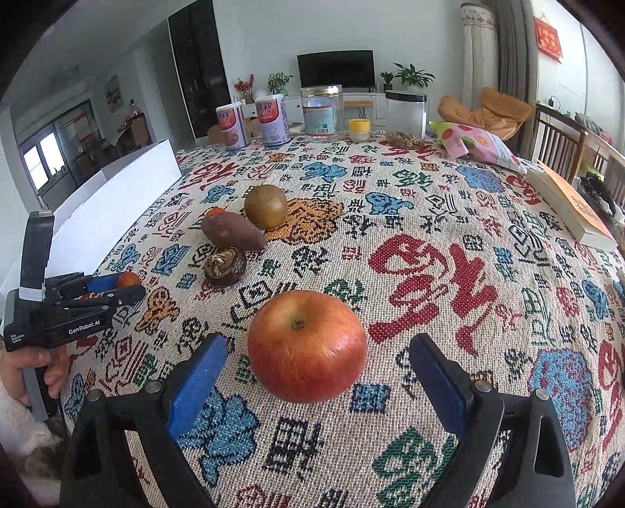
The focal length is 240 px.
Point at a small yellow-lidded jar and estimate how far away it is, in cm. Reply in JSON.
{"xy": [359, 130], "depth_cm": 43.4}
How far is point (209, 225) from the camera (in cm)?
22.9
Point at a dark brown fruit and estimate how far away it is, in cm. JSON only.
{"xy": [225, 265], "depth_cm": 20.1}
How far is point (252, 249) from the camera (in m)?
0.225
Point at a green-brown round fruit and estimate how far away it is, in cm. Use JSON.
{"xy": [266, 206], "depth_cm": 23.9}
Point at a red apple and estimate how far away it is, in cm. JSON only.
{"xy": [308, 345], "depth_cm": 10.7}
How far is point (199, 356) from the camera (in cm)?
8.6
